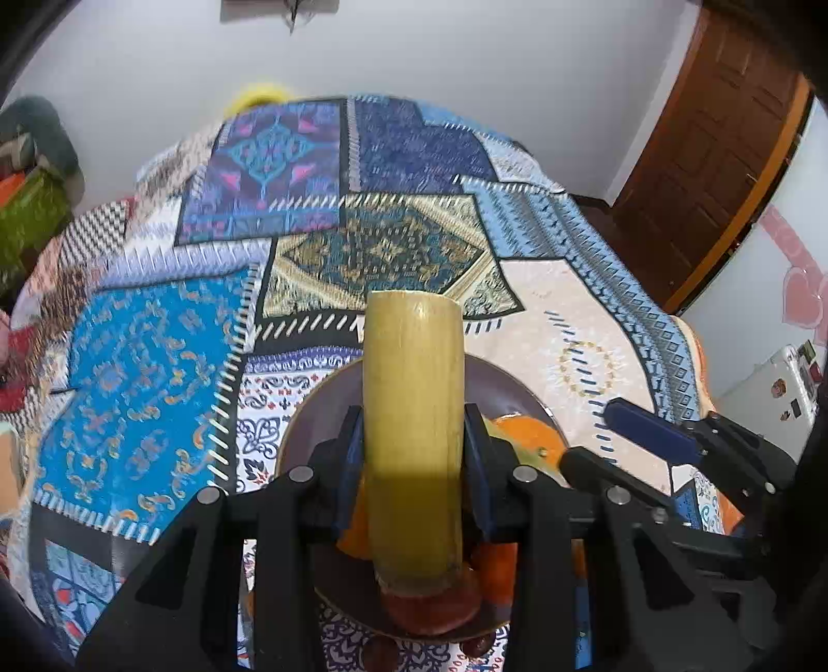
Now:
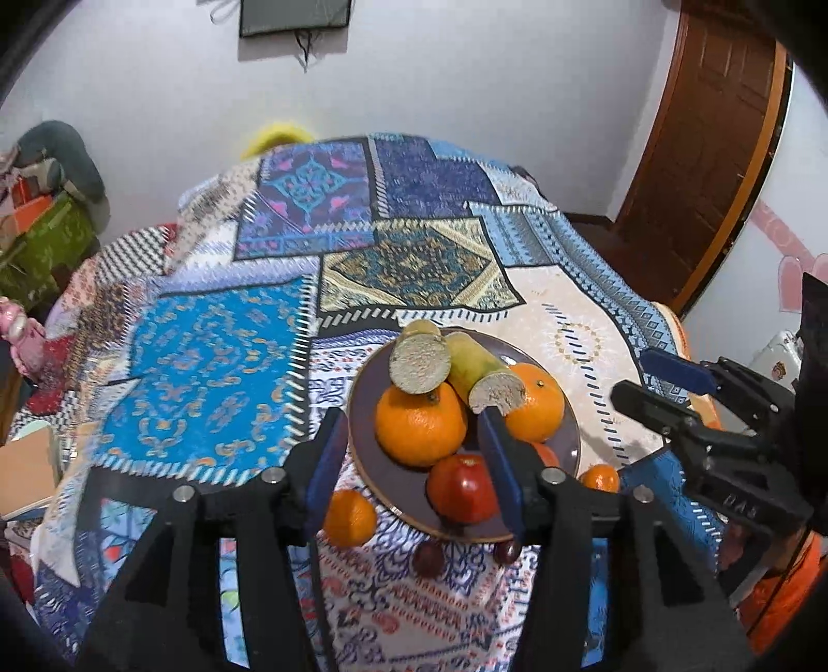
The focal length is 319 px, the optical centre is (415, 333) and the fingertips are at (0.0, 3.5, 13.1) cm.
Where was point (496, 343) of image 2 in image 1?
[485, 370]
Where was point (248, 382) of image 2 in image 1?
[168, 417]
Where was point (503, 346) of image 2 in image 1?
[493, 374]
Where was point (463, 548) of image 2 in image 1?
[423, 643]
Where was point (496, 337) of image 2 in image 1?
[485, 359]
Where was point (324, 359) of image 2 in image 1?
[255, 390]
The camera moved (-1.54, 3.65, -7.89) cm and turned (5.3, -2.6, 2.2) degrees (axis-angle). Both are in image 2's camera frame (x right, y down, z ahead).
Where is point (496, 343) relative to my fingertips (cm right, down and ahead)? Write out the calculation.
Same point in image 1: (485, 370)
Lens distortion: small
With the camera's turn undone = (485, 370) rotated by (-5.3, 2.6, -2.2) degrees = (504, 398)
Disparity in y = 398 − 343 = 55 px
Pixels from centre = 398 − 333 = 65 px
Depth = (focal length × move down − pixels from centre × move ahead) / disparity = (319 × 3.65 − 65 × (-7.89)) / 55 = (1164.35 − (-512.85)) / 55 = 1677.2 / 55 = 30.5 cm
Right of the camera ≈ 7.9 cm
Down from the camera ≈ 1.0 cm
From the fingertips = (right, down, depth) − fingertips = (7.9, 1.0, 30.5) − (0.0, 3.5, 13.1) = (7.9, -2.5, 17.4) cm
Would the fingertips close on that exact spot? no
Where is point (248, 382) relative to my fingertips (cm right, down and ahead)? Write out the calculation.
Same point in image 1: (168, 417)
Lens distortion: too large to triangulate
Estimated depth ≈ 24.2 cm
Right of the camera ≈ -14.2 cm
Down from the camera ≈ 4.2 cm
From the fingertips = (right, down, depth) − fingertips = (-14.2, 4.2, 24.2) − (0.0, 3.5, 13.1) = (-14.2, 0.7, 11.1) cm
Would the fingertips close on that exact spot? no
